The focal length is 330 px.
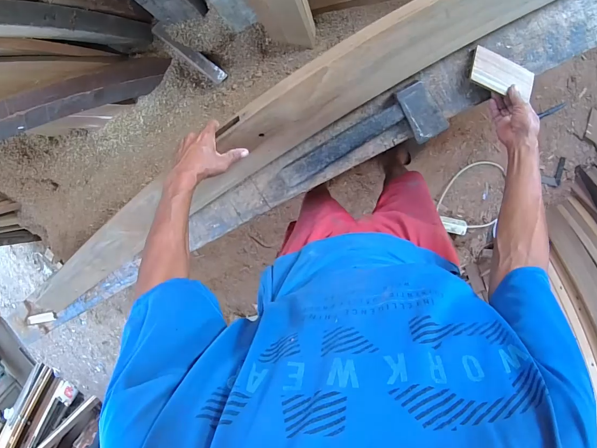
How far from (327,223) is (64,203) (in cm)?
115.2

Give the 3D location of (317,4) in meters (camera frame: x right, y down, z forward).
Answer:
(0.074, -0.649, 0.827)

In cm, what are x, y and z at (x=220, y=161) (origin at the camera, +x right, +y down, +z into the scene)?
(-13.4, -10.9, 56.0)

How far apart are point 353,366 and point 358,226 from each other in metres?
0.42

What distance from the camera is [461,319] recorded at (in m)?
0.30

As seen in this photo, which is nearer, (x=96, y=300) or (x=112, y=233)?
(x=112, y=233)

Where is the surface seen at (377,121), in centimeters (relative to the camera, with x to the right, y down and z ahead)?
(14.6, -18.4, 57.5)

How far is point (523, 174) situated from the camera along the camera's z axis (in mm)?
428

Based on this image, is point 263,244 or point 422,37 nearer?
point 422,37

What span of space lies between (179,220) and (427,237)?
0.44 m

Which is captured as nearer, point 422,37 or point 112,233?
point 422,37

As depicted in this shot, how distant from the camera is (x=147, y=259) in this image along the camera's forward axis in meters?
0.44

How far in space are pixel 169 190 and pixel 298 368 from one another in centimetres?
35.2

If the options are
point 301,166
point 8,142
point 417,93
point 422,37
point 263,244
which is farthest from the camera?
point 263,244

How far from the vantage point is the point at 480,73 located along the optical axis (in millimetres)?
494

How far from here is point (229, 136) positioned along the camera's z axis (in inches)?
21.82

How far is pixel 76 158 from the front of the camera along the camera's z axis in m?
1.05

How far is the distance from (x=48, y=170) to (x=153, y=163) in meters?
0.47

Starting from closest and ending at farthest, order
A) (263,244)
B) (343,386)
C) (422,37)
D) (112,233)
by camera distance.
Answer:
(343,386)
(422,37)
(112,233)
(263,244)

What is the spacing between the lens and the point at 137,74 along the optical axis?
2.967ft

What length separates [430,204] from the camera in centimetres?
69.8

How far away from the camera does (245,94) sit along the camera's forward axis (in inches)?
39.79

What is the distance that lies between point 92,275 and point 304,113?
75.1cm
